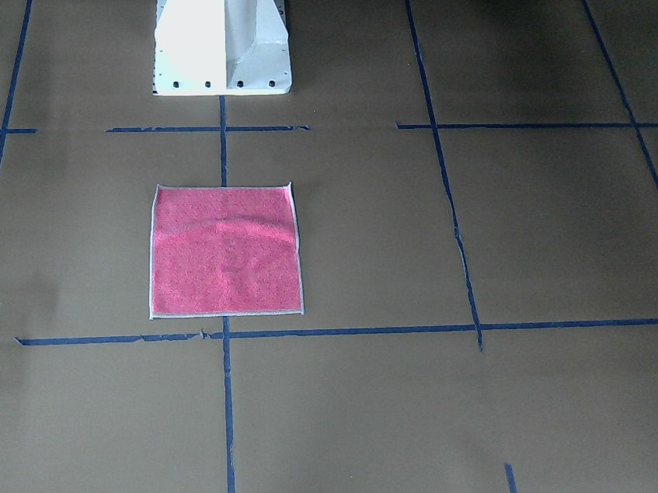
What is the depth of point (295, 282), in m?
0.875
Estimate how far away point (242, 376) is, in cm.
80.9
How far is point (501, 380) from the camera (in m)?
0.820
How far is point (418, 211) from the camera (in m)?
0.943
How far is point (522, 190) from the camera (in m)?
0.970
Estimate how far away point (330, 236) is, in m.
0.916
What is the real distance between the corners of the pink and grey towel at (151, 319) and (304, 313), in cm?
24.3
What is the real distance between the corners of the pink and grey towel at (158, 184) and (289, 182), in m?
0.229
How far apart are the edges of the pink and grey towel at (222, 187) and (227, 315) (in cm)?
23.1
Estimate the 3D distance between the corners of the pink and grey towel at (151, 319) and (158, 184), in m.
0.243
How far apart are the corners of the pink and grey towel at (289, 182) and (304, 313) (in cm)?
24.3
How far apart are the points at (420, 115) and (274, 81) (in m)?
0.288
